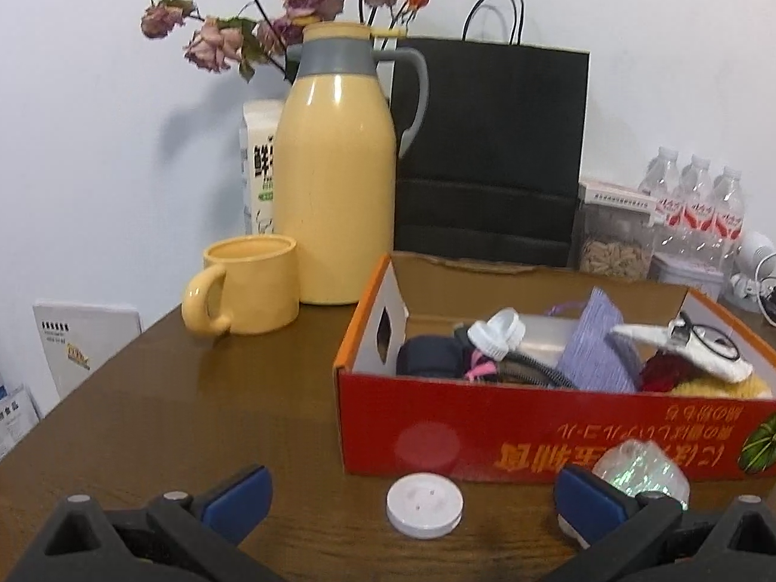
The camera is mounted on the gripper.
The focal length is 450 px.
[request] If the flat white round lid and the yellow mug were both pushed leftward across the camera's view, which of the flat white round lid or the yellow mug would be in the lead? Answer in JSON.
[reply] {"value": "the yellow mug"}
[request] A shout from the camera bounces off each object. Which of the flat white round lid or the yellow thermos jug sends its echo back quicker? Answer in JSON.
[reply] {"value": "the flat white round lid"}
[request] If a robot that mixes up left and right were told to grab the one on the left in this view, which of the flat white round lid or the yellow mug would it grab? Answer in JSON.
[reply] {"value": "the flat white round lid"}
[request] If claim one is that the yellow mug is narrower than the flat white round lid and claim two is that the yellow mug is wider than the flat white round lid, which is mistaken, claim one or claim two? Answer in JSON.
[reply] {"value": "claim one"}
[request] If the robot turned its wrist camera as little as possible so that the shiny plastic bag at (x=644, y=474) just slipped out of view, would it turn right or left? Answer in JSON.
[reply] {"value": "left"}
